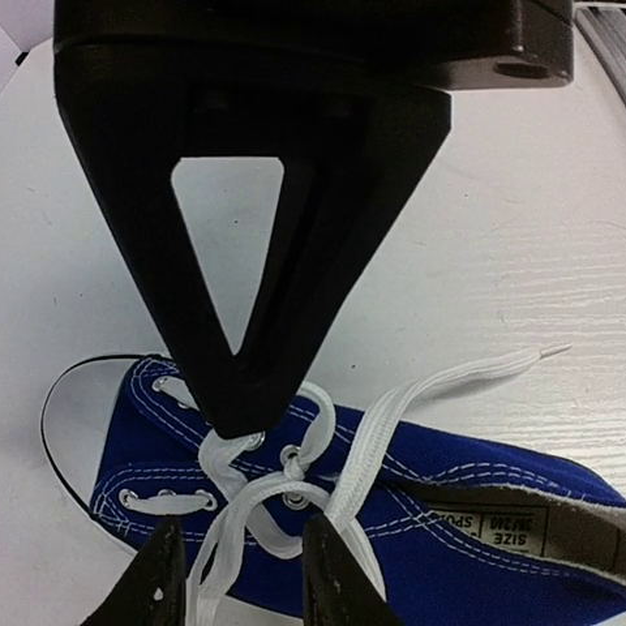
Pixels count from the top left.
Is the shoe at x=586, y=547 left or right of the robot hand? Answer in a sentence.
Relative to the gripper, the shoe at x=586, y=547 is on the right.
